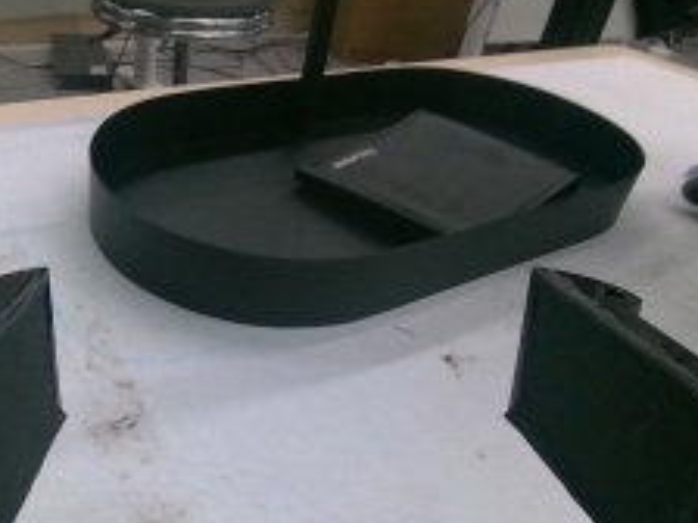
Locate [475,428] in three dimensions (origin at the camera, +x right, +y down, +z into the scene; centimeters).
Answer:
(4.0, 5.4, 22.5)

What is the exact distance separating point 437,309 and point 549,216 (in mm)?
74

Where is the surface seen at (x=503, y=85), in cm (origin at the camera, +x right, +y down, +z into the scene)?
(9.0, -10.6, 44.0)

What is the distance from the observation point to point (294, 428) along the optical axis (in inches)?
8.13

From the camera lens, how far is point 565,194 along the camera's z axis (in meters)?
0.366

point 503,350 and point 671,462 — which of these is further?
point 503,350

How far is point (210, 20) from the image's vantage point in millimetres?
1055

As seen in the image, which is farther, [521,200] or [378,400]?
[521,200]

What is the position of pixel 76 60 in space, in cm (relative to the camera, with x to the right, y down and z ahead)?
(-87.2, -64.9, 209.3)

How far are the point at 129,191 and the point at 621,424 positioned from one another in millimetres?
257

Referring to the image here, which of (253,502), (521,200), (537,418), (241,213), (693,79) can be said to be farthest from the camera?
(693,79)

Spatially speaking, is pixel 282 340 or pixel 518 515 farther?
pixel 282 340

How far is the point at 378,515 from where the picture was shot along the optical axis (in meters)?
0.186

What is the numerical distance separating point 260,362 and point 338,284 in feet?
0.132

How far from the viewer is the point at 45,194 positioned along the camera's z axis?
29.0 cm

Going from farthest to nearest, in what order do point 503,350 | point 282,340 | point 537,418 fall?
point 503,350
point 282,340
point 537,418

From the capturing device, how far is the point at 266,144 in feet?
1.215

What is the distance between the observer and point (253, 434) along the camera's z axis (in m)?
0.200

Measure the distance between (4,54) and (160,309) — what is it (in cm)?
228.6

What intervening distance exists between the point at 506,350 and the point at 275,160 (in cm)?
16.2

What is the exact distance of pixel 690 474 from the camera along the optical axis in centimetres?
7.9

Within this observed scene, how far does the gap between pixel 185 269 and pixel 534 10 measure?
5.899ft

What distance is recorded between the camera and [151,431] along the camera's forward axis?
0.628 feet
